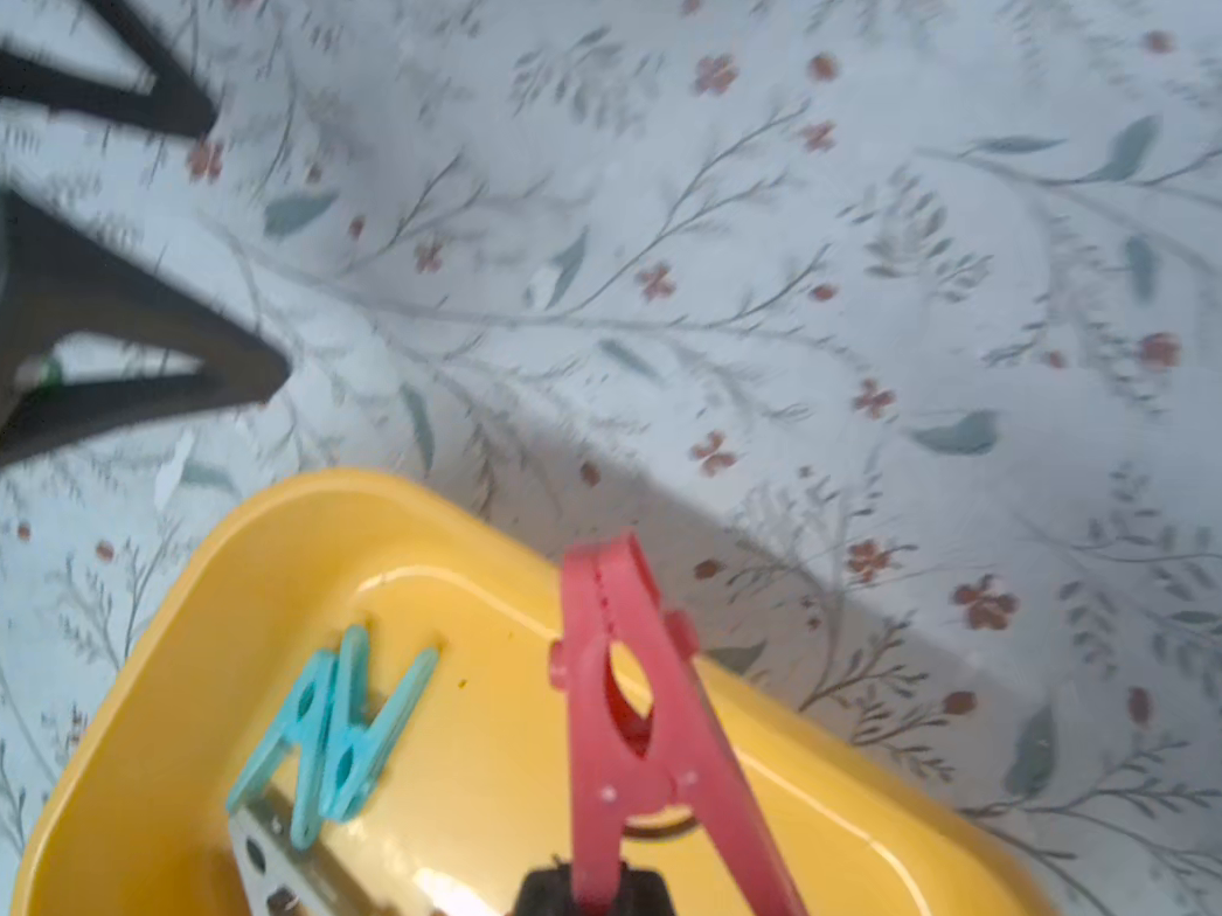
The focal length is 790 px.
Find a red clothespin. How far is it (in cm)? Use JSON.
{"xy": [652, 763], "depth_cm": 8.4}
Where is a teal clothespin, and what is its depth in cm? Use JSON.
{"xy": [301, 724], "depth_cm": 25.1}
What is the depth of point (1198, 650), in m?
0.231
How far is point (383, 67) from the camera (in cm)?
32.6
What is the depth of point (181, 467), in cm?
29.7
